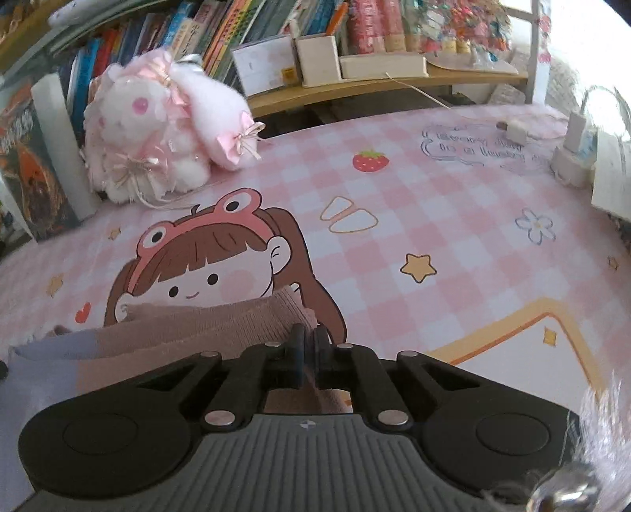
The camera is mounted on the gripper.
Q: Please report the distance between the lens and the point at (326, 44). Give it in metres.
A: 0.306 metres
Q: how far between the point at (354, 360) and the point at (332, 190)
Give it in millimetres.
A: 203 millimetres
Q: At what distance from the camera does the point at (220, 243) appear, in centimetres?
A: 24.9 centimetres
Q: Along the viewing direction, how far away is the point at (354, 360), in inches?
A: 3.4 inches
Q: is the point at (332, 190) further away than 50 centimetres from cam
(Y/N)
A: N
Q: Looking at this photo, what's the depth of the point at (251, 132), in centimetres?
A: 29.8 centimetres
